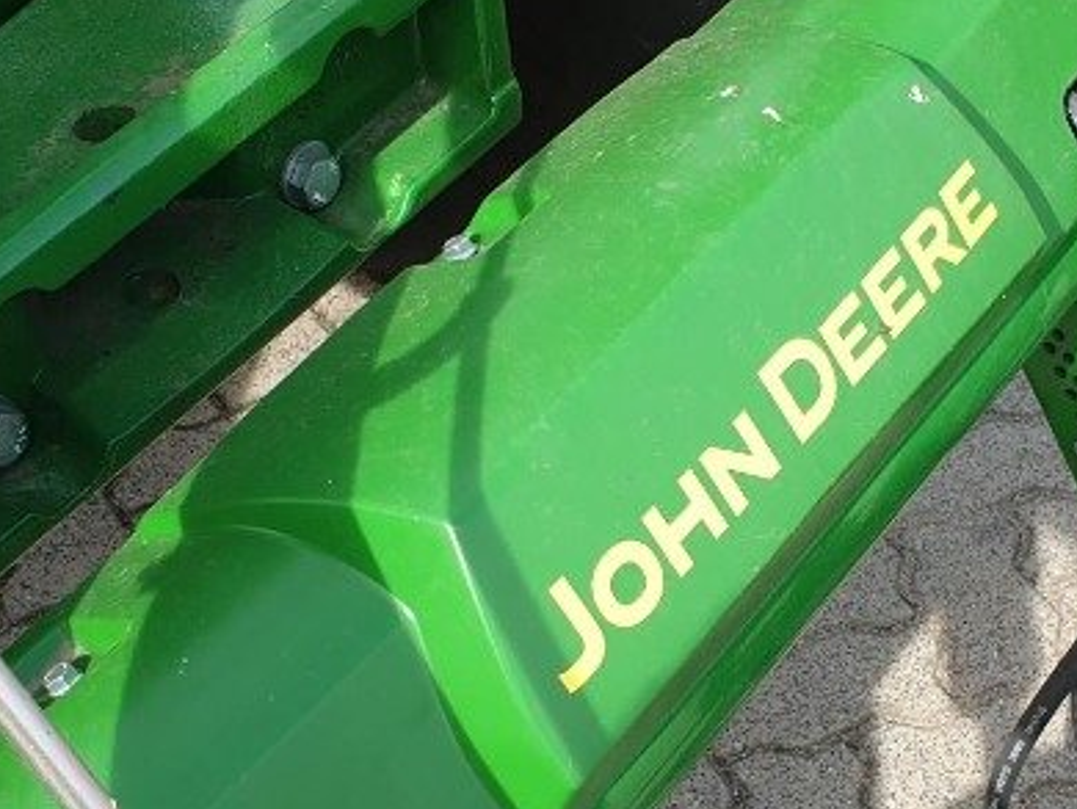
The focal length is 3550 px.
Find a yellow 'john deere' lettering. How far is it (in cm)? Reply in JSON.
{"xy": [771, 426], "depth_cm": 148.9}
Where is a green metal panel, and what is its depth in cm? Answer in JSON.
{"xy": [589, 459], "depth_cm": 143.1}
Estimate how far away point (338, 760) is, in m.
1.36
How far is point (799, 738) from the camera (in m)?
2.30
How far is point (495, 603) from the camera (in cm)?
138.8
